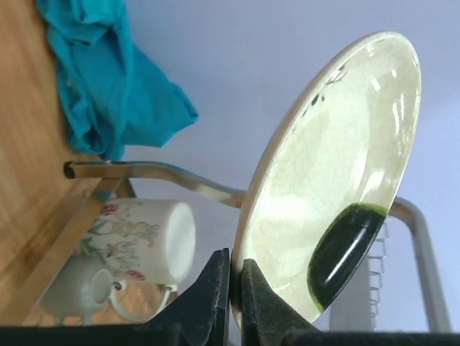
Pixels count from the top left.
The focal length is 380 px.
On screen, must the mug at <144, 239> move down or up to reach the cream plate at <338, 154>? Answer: up
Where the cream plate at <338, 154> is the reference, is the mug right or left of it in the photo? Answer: left
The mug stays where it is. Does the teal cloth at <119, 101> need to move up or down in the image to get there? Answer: down
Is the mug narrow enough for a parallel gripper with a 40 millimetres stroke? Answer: no
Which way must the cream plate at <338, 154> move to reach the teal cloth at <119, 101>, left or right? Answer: left
